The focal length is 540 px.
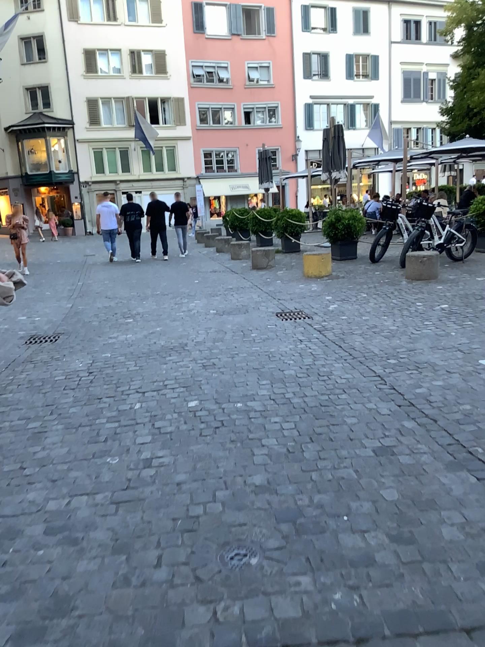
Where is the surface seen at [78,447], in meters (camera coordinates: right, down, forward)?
(-0.92, 0.74, 3.03)

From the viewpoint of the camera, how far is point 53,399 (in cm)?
392

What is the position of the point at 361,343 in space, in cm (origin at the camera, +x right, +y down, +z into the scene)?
(109, 25, 488)

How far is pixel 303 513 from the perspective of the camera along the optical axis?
221 centimetres

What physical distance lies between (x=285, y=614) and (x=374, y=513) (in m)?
0.66

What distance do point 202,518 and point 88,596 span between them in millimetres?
554

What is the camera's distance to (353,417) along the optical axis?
10.6ft

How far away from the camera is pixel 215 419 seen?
3.31 m

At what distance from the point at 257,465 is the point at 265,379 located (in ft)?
4.67

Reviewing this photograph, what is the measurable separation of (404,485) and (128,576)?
124 cm

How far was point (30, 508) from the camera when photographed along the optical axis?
2422 millimetres

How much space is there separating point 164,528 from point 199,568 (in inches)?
12.1

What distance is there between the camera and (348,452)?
275 centimetres

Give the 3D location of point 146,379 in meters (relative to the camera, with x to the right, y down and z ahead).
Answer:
(-0.75, 0.49, 4.23)

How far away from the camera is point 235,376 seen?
4156 mm

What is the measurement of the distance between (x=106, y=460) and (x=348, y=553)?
143 centimetres

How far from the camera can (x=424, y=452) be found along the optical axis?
271cm

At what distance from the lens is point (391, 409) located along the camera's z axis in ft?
10.9
